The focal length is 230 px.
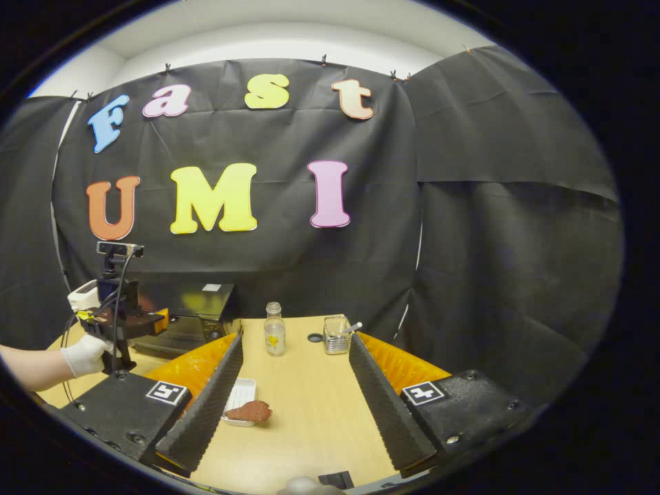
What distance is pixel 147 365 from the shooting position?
1.245 feet

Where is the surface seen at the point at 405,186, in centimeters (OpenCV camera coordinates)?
(35.9, -31.5, 94.6)

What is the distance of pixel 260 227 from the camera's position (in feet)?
2.66

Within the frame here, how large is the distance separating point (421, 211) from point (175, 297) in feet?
3.46

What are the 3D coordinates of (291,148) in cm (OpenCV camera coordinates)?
(-14.1, -45.7, 79.9)

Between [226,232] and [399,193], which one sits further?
[399,193]

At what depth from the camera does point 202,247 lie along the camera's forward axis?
0.75 meters

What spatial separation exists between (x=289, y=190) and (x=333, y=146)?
0.30 metres

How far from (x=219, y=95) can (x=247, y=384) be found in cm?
121.2

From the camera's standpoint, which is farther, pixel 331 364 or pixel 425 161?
pixel 425 161

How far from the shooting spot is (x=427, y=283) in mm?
910

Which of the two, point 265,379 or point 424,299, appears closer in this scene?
point 265,379

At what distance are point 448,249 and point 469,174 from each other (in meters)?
0.34

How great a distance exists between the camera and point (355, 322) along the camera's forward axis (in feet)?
3.23

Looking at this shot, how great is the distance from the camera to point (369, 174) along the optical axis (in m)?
0.90

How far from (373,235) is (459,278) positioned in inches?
16.51

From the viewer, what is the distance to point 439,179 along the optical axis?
2.665 feet

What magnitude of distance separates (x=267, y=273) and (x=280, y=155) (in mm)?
542

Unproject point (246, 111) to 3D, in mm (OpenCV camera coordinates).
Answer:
(-321, -667, 718)

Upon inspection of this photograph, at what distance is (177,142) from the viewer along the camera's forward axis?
24.64 inches

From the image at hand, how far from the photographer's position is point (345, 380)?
0.48m
